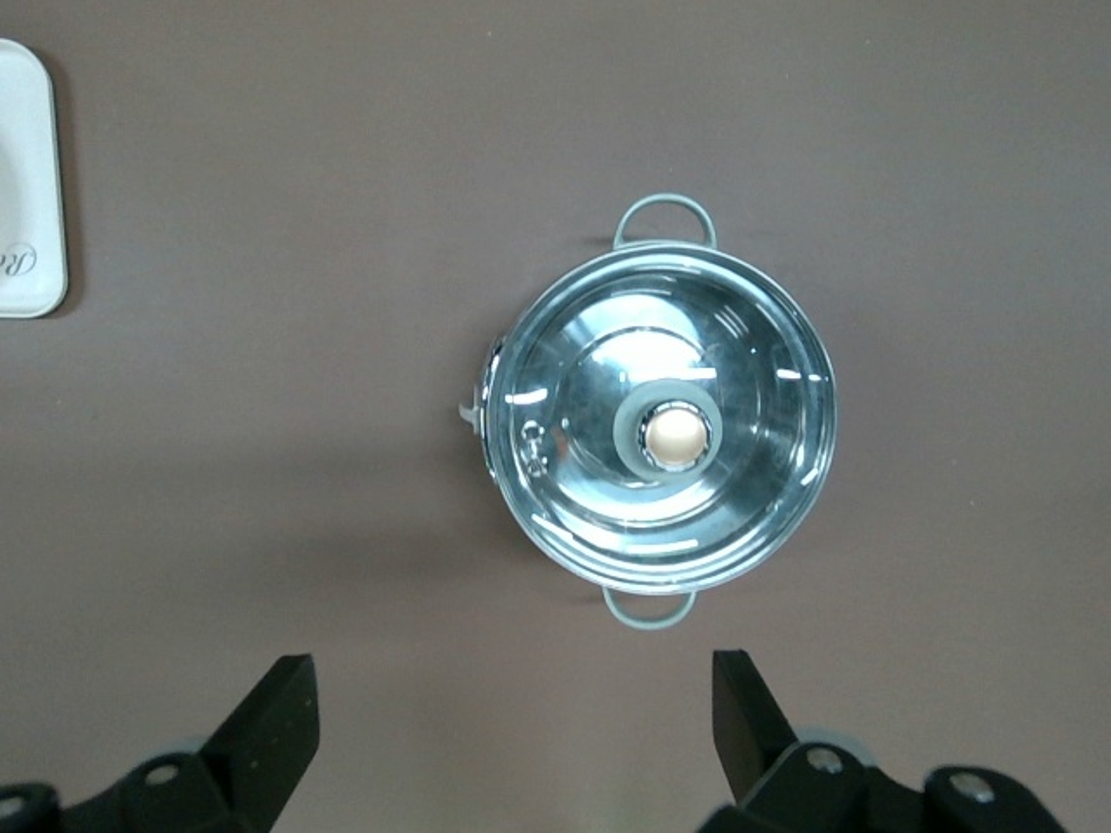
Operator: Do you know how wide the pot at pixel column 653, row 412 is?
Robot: Probably around 25.0 cm.
